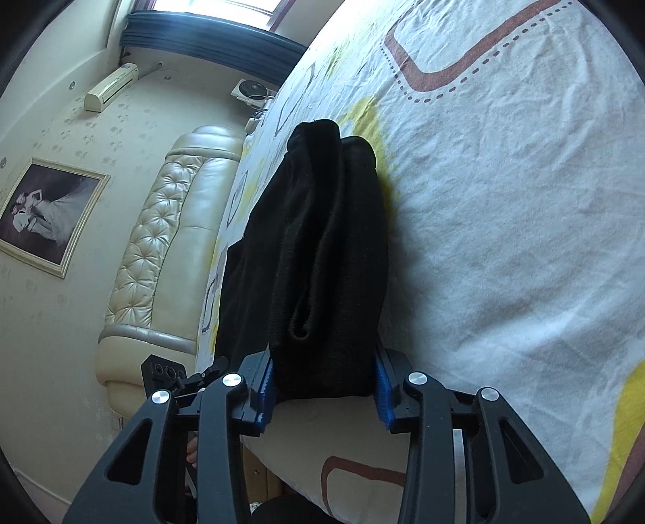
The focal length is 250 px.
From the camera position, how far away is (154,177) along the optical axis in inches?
55.94

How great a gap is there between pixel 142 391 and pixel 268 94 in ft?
9.18

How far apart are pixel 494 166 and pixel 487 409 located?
4.09 inches

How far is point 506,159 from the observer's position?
3.31 inches

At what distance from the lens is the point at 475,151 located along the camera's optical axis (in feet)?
0.33

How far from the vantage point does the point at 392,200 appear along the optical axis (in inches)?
6.03

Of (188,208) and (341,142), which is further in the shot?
(188,208)

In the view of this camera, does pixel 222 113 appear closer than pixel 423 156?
No

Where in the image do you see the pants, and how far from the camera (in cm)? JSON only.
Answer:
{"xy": [323, 249], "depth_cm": 11.7}

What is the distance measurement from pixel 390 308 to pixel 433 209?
0.195 feet

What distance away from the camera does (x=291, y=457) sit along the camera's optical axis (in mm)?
186

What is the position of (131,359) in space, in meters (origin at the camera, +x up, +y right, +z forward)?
(-0.403, -0.868, 0.782)

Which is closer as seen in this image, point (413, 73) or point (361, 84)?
point (413, 73)

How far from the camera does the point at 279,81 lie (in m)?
2.22

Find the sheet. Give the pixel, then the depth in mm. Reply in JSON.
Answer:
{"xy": [504, 200], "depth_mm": 84}

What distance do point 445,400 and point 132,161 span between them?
2.21 m

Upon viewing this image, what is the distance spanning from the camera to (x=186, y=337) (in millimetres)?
952

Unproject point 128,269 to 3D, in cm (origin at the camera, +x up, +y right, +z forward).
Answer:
(-0.5, -103.3, 98.2)

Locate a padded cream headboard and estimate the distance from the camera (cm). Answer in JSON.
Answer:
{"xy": [162, 261], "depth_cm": 106.3}

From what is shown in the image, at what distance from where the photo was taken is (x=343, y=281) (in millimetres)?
112
